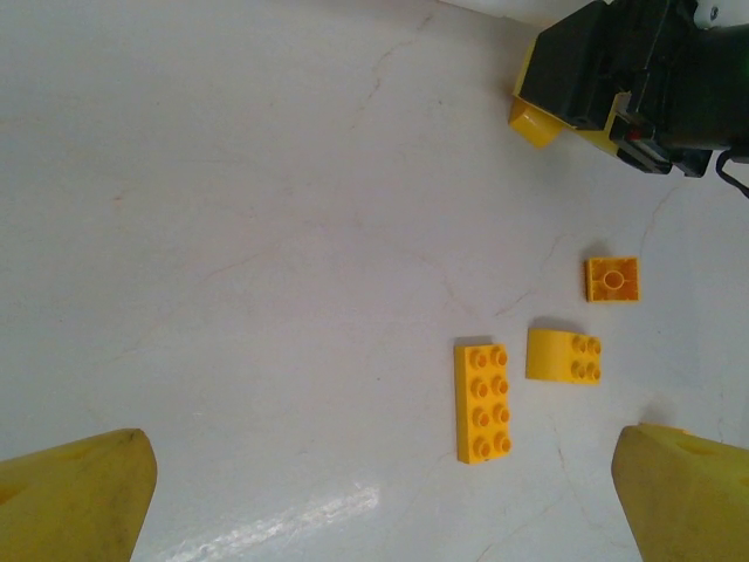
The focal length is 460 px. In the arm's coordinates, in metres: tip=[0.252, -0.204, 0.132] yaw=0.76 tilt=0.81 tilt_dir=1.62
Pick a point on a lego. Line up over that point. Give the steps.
Lego: pixel (482, 386)
Where the gripper would land: (222, 398)
Gap right in the picture ≈ 0.139 m
Gap up in the picture ≈ -0.002 m
Picture right, in the arm's axes = (cos(yaw), sin(yaw)) = (cos(0.76), sin(0.76)) = (0.725, 0.689)
Picture up, in the arm's axes = (-sin(yaw), cos(yaw)) = (-0.689, 0.725)
Move = gap right * picture right + gap up * picture up = 0.139 * (0.725, 0.689) + (-0.002) * (-0.689, 0.725) = (0.102, 0.094) m
Goal = tip + move = (0.252, -0.204) + (0.102, 0.094) = (0.354, -0.110) m
Length of the move = sqrt(0.102^2 + 0.094^2) = 0.139 m
Lined up before the move (within 0.02 m)? 0.139 >= 0.02, so no
